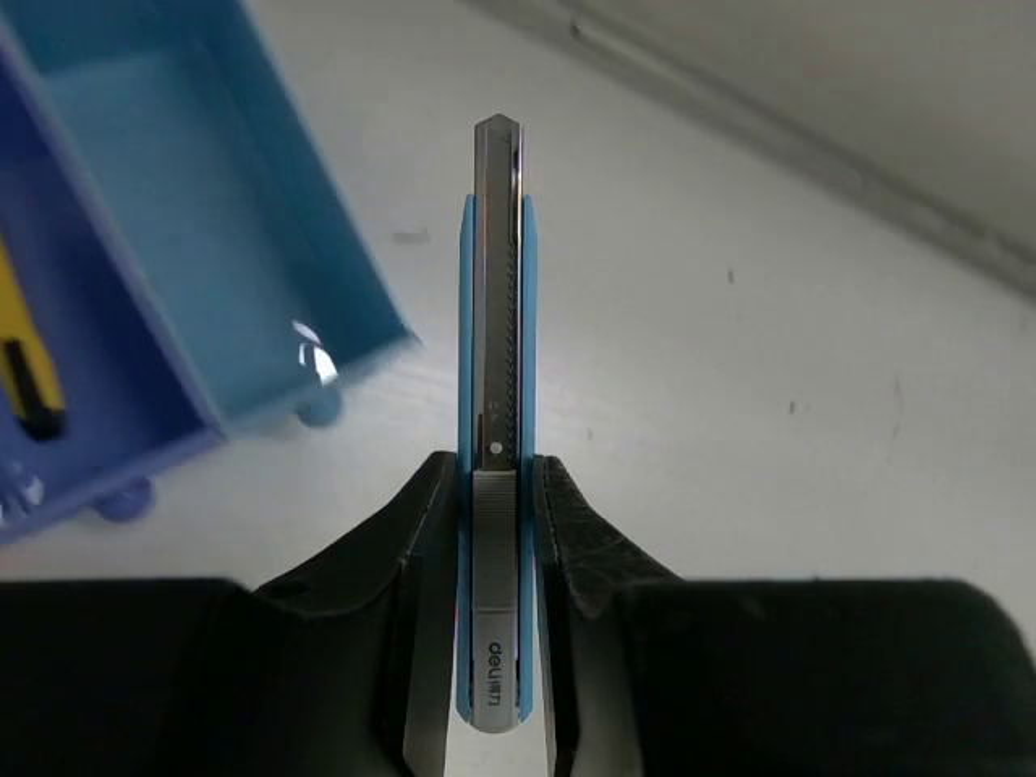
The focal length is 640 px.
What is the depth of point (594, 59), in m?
0.37
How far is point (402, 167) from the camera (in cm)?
31.5
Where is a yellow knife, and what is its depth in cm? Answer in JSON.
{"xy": [26, 365], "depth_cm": 23.2}
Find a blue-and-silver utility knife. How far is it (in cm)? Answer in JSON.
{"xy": [497, 233], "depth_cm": 13.0}
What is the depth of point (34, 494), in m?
0.23
